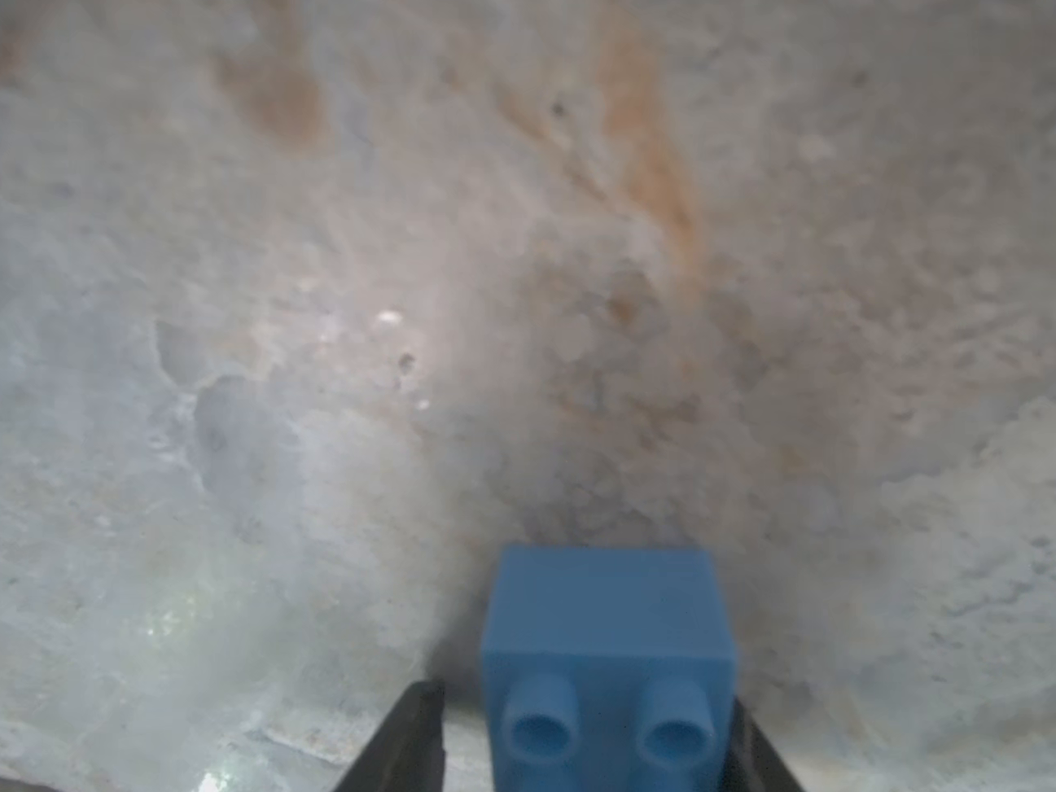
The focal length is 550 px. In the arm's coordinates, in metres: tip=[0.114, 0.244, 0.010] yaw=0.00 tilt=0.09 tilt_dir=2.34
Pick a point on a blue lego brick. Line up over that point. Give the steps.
Blue lego brick: pixel (607, 645)
Going straight down, the gripper lands at: (570, 701)
Offset right in the image ≈ 0.005 m
Offset up in the image ≈ 0.029 m
Image right, in the arm's axes = (cos(yaw), sin(yaw)) = (cos(0.00), sin(0.00)) = (1.000, 0.000)
Image up, in the arm's axes = (-sin(yaw), cos(yaw)) = (0.000, 1.000)
Move = offset right · image right + offset up · image up = 0.005 · (1.000, 0.000) + 0.029 · (0.000, 1.000) = (0.005, 0.029) m
New position = tip + move = (0.114, 0.244) + (0.005, 0.029) = (0.119, 0.273) m
Length of the move = √(0.005² + 0.029²) = 0.029 m
Lined up already (within 0.02 m)? 0.029 ≥ 0.02, so no
